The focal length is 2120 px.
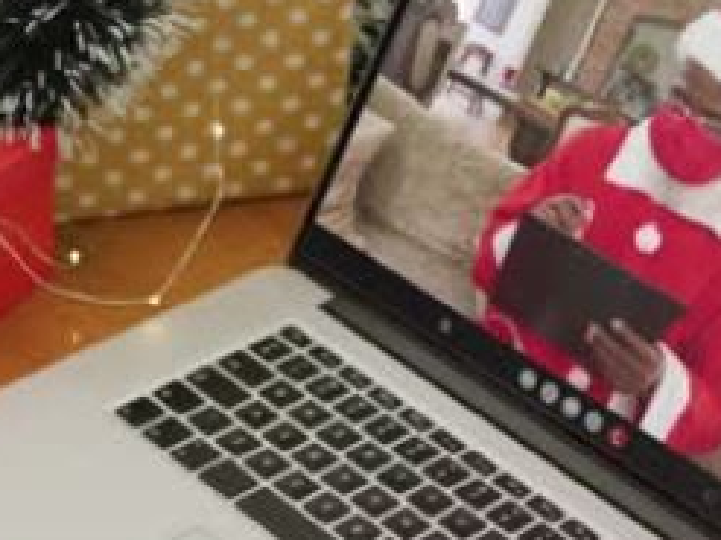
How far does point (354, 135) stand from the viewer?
98 centimetres

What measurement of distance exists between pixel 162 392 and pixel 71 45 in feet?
0.53

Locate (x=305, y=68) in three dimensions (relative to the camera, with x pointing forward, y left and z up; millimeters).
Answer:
(1041, 27, 99)

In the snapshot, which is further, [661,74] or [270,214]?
[270,214]

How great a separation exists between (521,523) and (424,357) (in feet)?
0.35

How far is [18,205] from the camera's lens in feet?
3.16

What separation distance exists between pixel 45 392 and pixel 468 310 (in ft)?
0.63

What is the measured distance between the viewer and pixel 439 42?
3.15ft

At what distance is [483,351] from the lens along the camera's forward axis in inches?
36.9

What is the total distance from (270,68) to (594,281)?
22 centimetres

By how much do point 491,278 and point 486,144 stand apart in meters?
0.06

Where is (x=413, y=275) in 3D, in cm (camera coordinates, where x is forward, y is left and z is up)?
(96, -2, 0)

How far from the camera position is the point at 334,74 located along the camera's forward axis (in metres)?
1.05

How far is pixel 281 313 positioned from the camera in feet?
3.22

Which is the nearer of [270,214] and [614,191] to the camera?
[614,191]

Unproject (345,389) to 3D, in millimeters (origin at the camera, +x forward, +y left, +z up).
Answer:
(938, 7, -53)

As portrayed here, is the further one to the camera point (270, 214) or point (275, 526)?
point (270, 214)

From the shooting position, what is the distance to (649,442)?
89cm

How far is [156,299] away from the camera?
1002mm

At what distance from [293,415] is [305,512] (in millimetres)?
61

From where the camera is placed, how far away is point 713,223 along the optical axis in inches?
34.6
